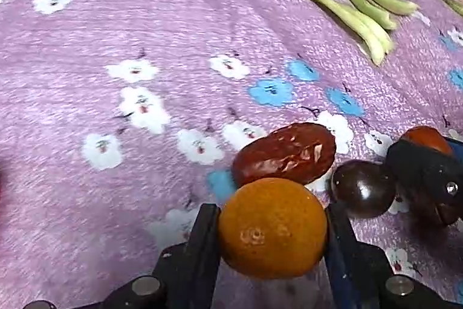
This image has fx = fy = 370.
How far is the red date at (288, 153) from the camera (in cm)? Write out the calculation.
Actual size ~ 4.0 cm
Opposite edges: (236, 155), (335, 152)
Size in pixels = sqrt((335 - 236)**2 + (155 - 152)**2) = 99 px
Depth = focal length * actual size / size in pixels = 370 * 4.0 / 99 = 14.9 cm
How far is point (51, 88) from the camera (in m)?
0.164
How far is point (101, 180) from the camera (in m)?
0.143
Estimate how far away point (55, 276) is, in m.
0.113
